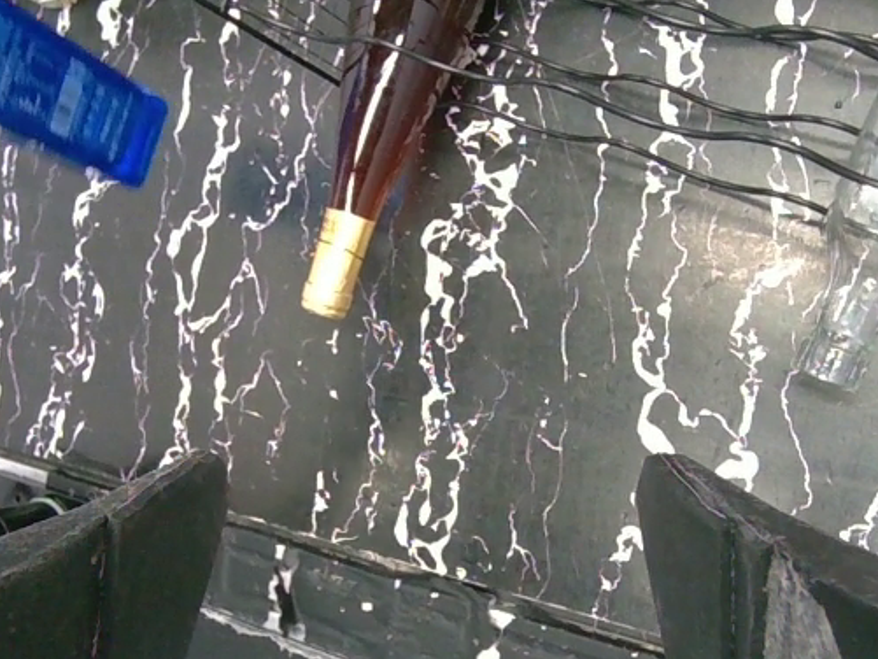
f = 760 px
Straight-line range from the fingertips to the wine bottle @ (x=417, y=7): 34 cm.
